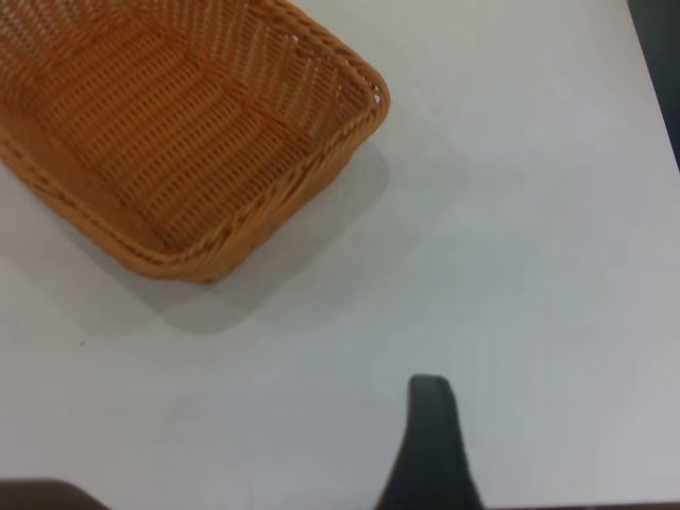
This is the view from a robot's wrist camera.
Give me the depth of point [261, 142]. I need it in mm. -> It's about 490 millimetres away.
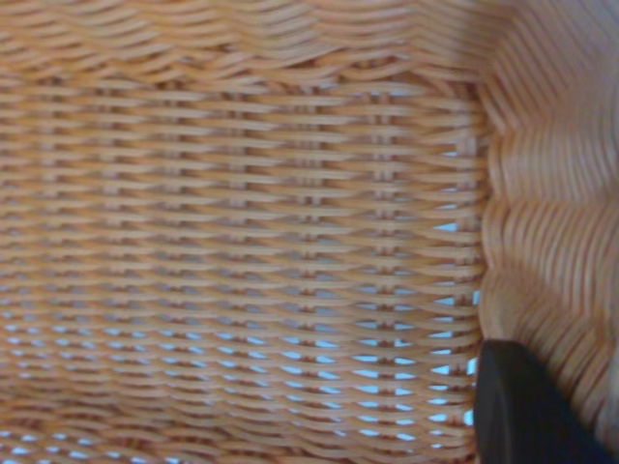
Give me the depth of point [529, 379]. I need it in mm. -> It's about 105 millimetres away.
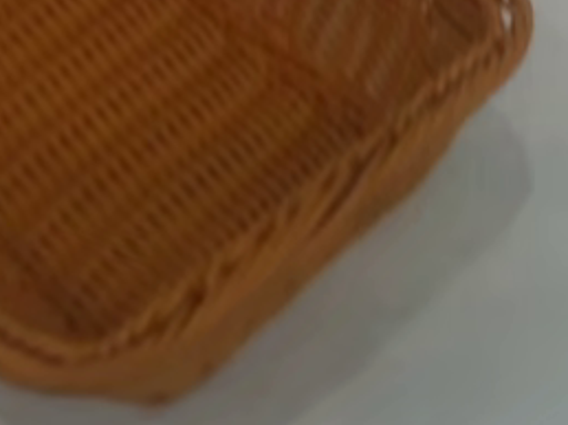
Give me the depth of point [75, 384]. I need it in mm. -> It's about 345 millimetres away.
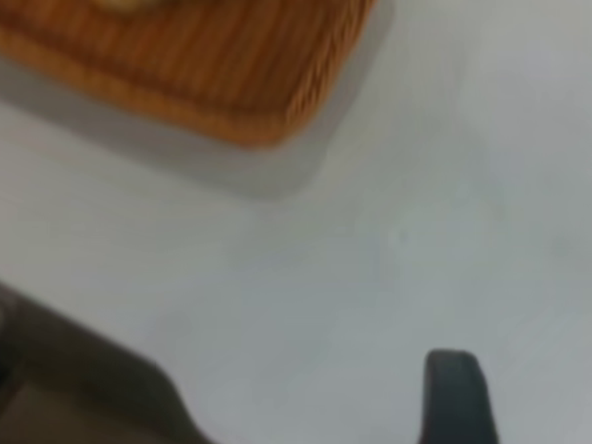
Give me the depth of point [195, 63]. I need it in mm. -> It's about 549 millimetres away.
